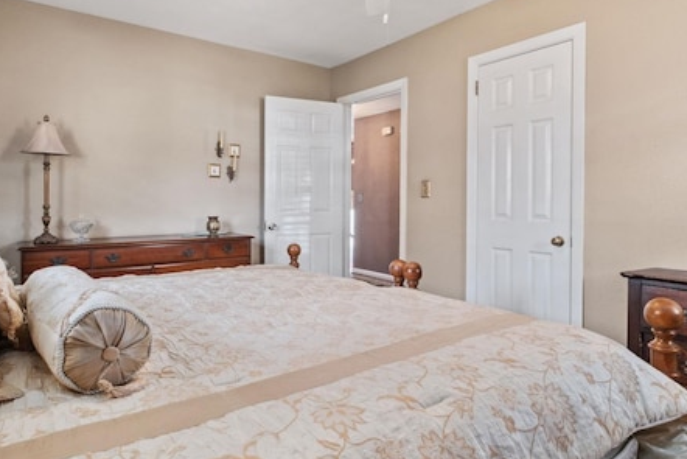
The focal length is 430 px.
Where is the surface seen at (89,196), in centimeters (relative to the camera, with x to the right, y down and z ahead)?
(-201, -26, 326)

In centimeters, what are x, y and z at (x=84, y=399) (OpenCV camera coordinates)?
(-50, 33, 81)

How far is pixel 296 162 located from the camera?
420 cm

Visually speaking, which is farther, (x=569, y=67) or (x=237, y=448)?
(x=569, y=67)

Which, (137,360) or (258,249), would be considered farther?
(258,249)

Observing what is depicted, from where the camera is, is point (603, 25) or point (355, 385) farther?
point (603, 25)

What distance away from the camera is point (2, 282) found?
3.61 ft

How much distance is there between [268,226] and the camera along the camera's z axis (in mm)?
4040

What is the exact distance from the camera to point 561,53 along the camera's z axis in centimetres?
283

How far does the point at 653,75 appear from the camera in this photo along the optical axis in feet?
8.08

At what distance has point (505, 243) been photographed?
3.12 metres

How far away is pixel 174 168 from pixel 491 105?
8.57 ft

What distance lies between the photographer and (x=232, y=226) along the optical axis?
402 cm

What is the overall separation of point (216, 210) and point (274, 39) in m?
1.63

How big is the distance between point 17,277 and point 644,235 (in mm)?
4035

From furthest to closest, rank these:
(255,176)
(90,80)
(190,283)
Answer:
1. (255,176)
2. (90,80)
3. (190,283)

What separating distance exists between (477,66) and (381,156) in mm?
3271

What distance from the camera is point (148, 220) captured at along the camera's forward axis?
3.55 m

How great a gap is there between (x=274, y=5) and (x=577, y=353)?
3006 millimetres

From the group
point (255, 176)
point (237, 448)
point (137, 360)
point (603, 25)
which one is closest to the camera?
point (237, 448)

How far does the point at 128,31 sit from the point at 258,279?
268 cm

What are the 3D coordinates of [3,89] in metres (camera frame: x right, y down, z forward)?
(-2.44, -1.00, 2.91)

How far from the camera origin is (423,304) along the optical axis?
1640 millimetres
